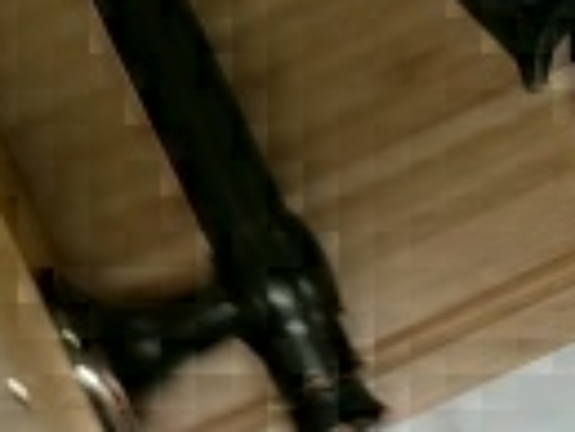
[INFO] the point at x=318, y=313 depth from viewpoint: 331 mm.
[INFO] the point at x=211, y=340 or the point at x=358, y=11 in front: The point at x=211, y=340.
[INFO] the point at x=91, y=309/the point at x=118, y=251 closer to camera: The point at x=91, y=309.
